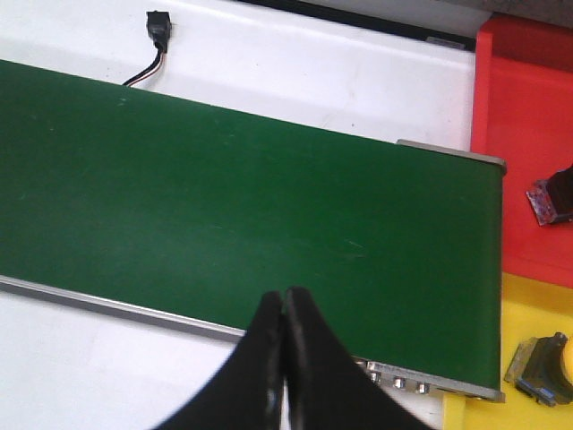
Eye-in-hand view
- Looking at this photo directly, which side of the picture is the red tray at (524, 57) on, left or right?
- right
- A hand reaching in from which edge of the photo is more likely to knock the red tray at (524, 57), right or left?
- right
